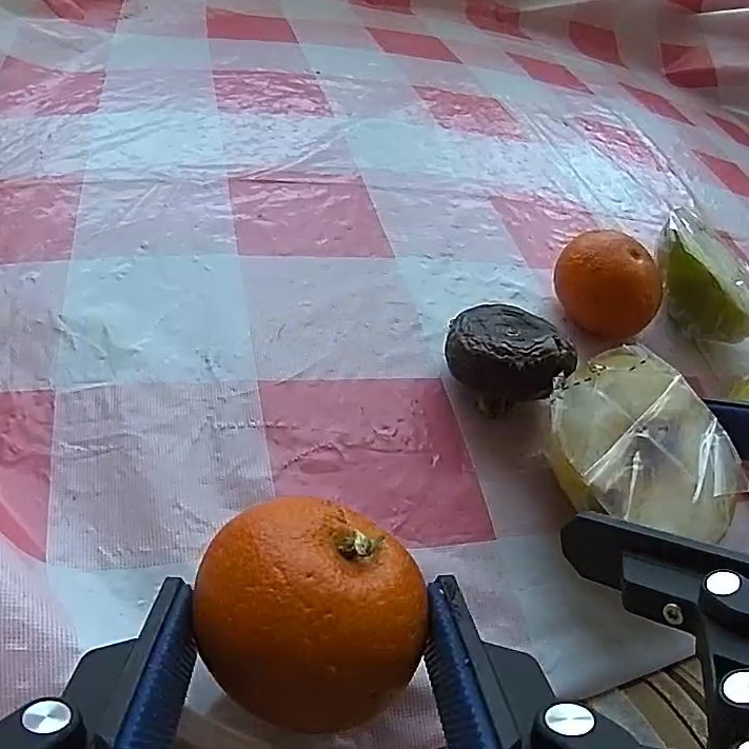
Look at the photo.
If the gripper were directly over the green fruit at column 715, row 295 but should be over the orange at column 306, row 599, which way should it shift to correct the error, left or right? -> left
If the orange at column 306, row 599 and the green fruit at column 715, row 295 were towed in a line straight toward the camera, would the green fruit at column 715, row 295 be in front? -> no
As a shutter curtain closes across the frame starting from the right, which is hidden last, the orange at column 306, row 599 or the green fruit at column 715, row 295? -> the orange
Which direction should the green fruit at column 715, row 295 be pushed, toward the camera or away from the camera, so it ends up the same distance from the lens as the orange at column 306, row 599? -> toward the camera
